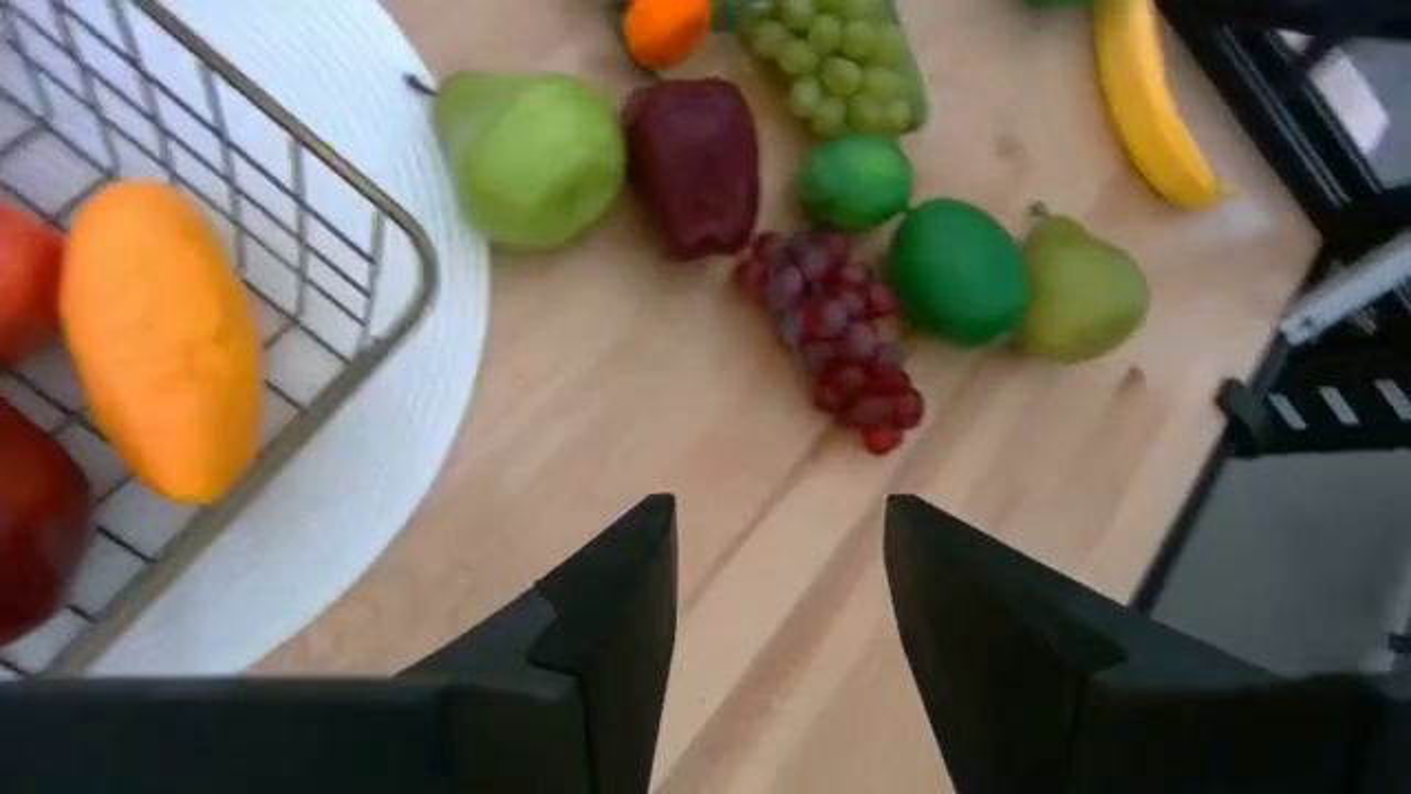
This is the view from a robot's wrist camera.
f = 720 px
Would the dark red fruit @ [695, 162] go between two walls 10 cm apart? yes
Need depth of the dark red fruit @ [695, 162] from the camera. I need it in cm. Roughly is fine. 31 cm
